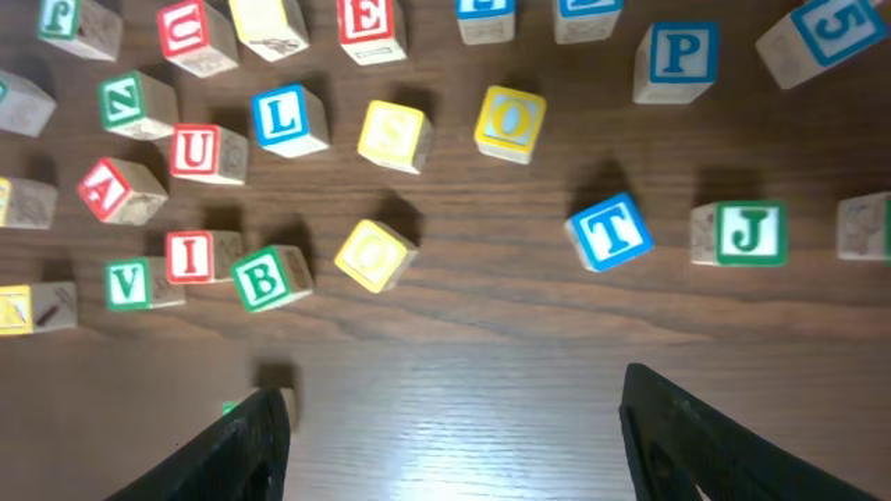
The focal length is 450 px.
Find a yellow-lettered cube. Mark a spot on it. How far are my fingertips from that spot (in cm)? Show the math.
Where the fingertips would meet: at (439, 414), depth ≈ 9.5 cm
Yellow-lettered cube: at (511, 116), depth ≈ 22.8 cm
Ahead = object depth - fingertip depth = 22.8 - 9.5 = 13.3 cm
Right of the fingertips ≈ 3.6 cm
Down from the fingertips ≈ -10.1 cm
Total distance = √(ahead² + right² + down²) = √(13.3² + 3.6² + (-10.1)²) = 17.1 cm
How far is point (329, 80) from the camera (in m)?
0.28
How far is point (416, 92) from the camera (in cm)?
26.7
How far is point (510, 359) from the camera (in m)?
0.26
